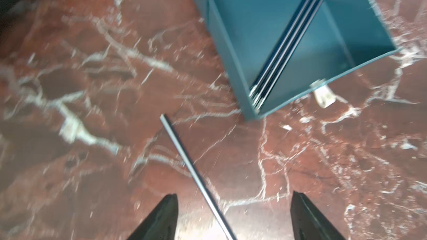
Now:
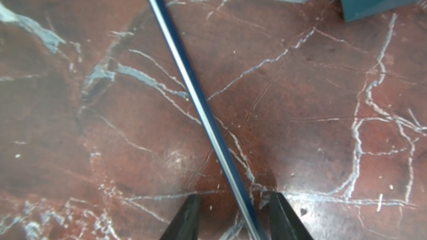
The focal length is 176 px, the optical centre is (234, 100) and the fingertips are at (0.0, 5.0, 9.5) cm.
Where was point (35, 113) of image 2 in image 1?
[104, 188]
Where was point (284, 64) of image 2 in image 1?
[225, 141]
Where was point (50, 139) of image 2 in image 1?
[112, 200]
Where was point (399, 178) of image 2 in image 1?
[282, 183]
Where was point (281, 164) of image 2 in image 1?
[230, 188]
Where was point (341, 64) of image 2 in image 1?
[249, 138]
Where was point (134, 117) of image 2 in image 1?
[157, 179]
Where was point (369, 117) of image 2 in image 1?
[264, 158]
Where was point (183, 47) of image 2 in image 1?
[180, 141]
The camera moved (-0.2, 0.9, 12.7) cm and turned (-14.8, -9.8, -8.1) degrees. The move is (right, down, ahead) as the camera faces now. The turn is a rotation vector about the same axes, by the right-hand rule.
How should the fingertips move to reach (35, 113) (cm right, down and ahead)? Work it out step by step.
In image 1: (104, 188)
Lens distortion: small
With the camera's turn undone = (104, 188) rotated by (14.8, 9.8, 8.1) degrees = (147, 117)
Shift in x = 147 - 35 = 112 px
Pixels from centre = 147 - 234 = -87 px
Depth = (focal length * move right - pixels from centre * move ahead) / shift = (176 * (-0.2) - (-87) * 12.7) / 112 = (-35.2 - (-1104.9)) / 112 = 1069.7 / 112 = 9.6 cm
Right of the camera = (x - centre x) * depth / focal length = (35 - 234) * 9.6 / 176 = -10.9 cm
Down from the camera = (y - centre y) * depth / focal length = (113 - 100) * 9.6 / 176 = 0.7 cm
From the fingertips = (right, down, depth) - fingertips = (-10.9, 0.7, 9.6) - (0.0, 5.0, 9.5) = (-10.9, -4.3, 0.1) cm
Is that point where the fingertips would close? no
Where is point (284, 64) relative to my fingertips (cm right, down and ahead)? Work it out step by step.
In image 1: (225, 141)
Lens distortion: small
With the camera's turn undone = (225, 141) rotated by (14.8, 9.8, 8.1) degrees = (253, 95)
Shift in x = 253 - 284 = -31 px
Pixels from centre = 253 - 234 = 19 px
Depth = (focal length * move right - pixels from centre * move ahead) / shift = (176 * (-0.2) - 19 * 12.7) / (-31) = (-35.2 - 241.3) / (-31) = -276.5 / (-31) = 8.9 cm
Right of the camera = (x - centre x) * depth / focal length = (284 - 234) * 8.9 / 176 = 2.5 cm
Down from the camera = (y - centre y) * depth / focal length = (64 - 100) * 8.9 / 176 = -1.8 cm
From the fingertips = (right, down, depth) - fingertips = (2.5, -1.8, 8.9) - (0.0, 5.0, 9.5) = (2.5, -6.8, -0.6) cm
Is that point where the fingertips would close? no
